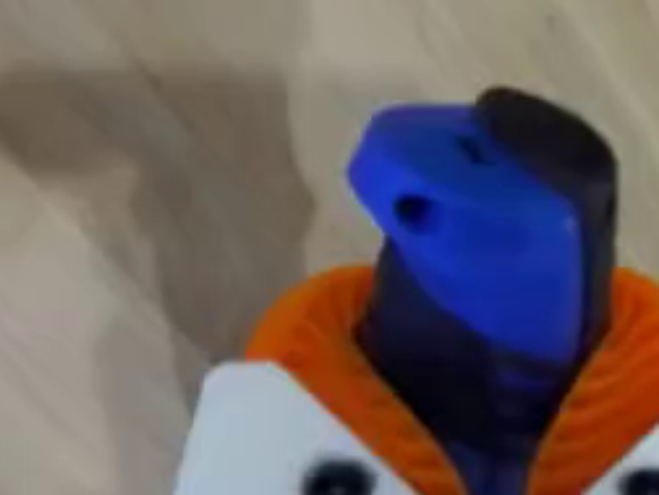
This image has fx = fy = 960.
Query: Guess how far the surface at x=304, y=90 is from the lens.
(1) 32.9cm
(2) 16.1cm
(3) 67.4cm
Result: (1) 32.9cm
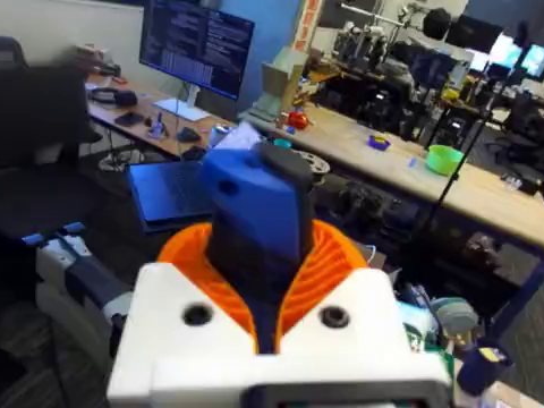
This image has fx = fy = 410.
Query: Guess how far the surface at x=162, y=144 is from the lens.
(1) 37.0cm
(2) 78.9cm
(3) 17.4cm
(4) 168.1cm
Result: (4) 168.1cm
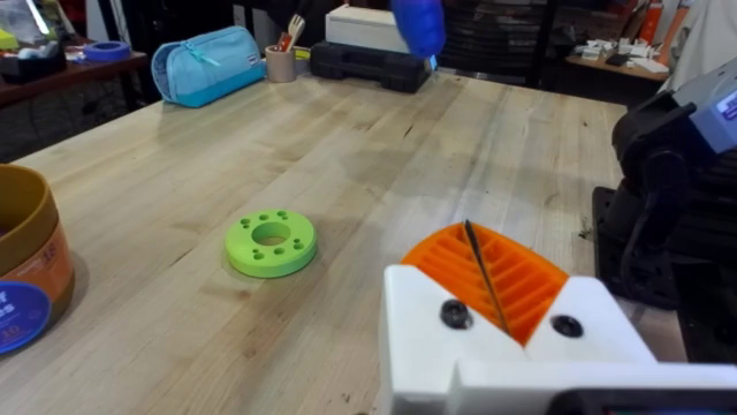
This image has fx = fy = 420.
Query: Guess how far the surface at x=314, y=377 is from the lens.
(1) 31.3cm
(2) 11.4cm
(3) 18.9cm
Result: (1) 31.3cm
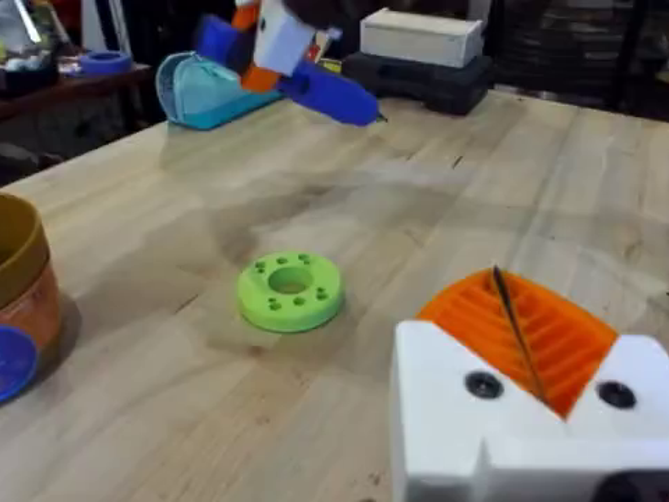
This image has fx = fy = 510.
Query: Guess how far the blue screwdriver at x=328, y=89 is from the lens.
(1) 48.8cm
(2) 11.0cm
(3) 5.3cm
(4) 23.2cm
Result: (1) 48.8cm
